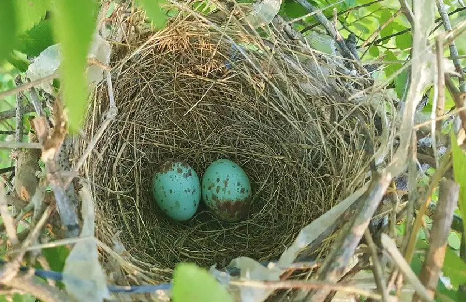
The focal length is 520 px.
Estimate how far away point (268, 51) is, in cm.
21.5
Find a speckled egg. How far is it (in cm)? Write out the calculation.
Position in the image: (226, 190)
Opposite edges: (217, 160), (236, 221)
Span in the image = √((236 - 217)² + (221 - 160)²) = 64 px
Actual span ≈ 2.9 cm
Depth = focal length · actual span / span in the image = 520 · 2.9 / 64 = 23.6 cm
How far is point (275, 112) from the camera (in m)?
0.237
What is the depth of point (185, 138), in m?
0.255
